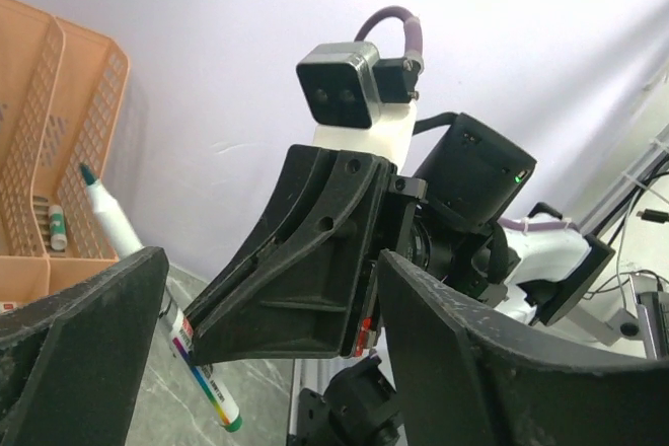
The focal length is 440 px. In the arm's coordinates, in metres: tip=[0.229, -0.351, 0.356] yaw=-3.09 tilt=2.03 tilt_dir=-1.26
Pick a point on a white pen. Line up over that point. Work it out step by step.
White pen: pixel (182, 331)
Where the gripper would land: (204, 373)
Gap right in the image ~ -0.015 m
Gap up in the image ~ 0.007 m
Image right, in the arm's axes = (cos(yaw), sin(yaw)) = (cos(-3.09), sin(-3.09)) = (-0.999, -0.052)
Image up, in the arm's axes = (-sin(yaw), cos(yaw)) = (0.052, -0.999)
Move = gap right * image right + gap up * image up = -0.015 * (-0.999, -0.052) + 0.007 * (0.052, -0.999) = (0.015, -0.006) m
New position = tip + move = (0.229, -0.351) + (0.015, -0.006) = (0.244, -0.357) m
Distance to move = sqrt(0.015**2 + (-0.006)**2) = 0.016 m
Lined up already (within 0.02 m)? 0.016 < 0.02, so yes
